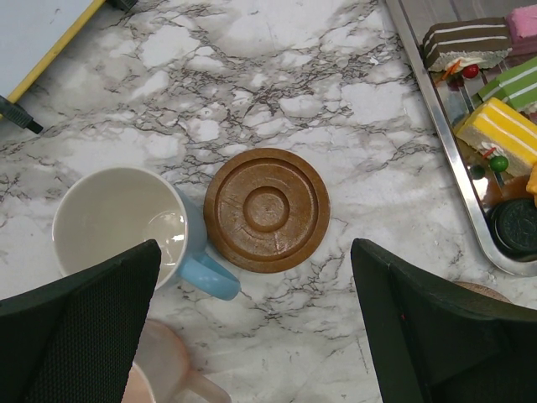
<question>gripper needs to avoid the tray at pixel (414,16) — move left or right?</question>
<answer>Left</answer>
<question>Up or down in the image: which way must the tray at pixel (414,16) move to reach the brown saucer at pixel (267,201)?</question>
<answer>Down</answer>
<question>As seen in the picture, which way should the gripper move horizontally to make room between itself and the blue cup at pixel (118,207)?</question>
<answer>Right</answer>
